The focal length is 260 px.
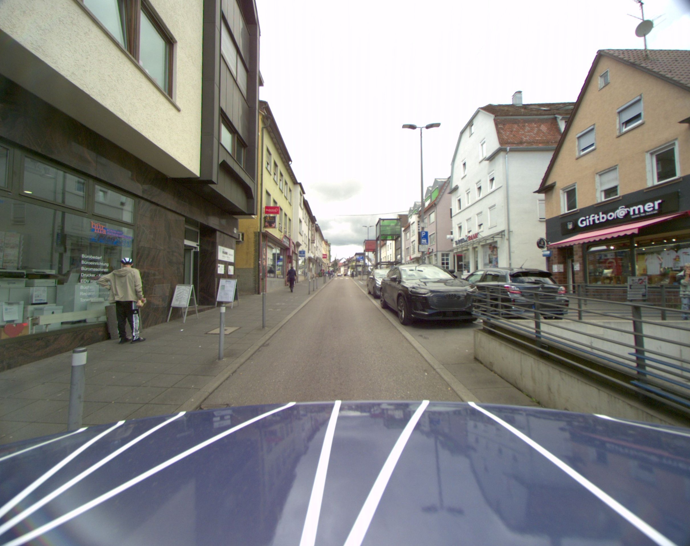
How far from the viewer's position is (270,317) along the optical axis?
8.90 meters

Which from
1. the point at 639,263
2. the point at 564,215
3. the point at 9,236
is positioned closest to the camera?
the point at 9,236

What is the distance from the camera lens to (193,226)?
9513 millimetres

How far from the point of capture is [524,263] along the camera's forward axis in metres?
19.6

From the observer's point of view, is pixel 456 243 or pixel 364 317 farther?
pixel 456 243

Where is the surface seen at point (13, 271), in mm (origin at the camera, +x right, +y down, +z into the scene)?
(-6776, -37, 5117)

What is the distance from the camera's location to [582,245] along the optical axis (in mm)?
11499

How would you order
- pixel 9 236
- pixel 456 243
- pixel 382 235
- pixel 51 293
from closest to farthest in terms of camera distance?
pixel 51 293, pixel 9 236, pixel 382 235, pixel 456 243

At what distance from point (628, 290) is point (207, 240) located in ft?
54.6

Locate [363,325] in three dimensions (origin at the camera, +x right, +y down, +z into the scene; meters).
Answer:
(0.54, 1.55, 7.68)

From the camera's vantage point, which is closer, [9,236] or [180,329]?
[180,329]

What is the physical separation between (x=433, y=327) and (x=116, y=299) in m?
7.14

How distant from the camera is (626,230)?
1097 centimetres

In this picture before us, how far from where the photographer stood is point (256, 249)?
47.1 feet

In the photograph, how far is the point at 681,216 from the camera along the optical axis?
9.53m

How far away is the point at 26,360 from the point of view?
376 cm

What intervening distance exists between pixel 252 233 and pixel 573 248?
17.6 metres

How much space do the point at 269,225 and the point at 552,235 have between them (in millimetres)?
16540

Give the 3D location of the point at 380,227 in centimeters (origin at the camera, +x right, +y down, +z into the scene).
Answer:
(279, -369, 2105)

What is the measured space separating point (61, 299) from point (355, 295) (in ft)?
41.5

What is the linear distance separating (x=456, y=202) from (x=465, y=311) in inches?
1004

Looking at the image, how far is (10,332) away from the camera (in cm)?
427

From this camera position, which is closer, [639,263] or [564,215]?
[639,263]
